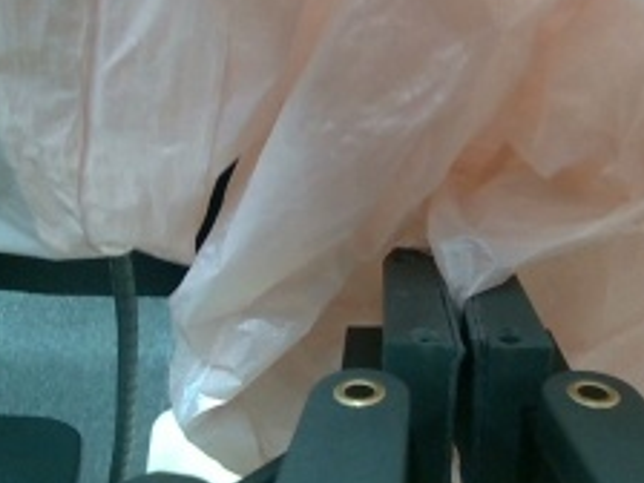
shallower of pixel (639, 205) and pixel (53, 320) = pixel (639, 205)
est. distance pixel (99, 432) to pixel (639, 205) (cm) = 132.7
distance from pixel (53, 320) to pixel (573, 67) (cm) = 157.8
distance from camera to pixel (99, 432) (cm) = 126.8
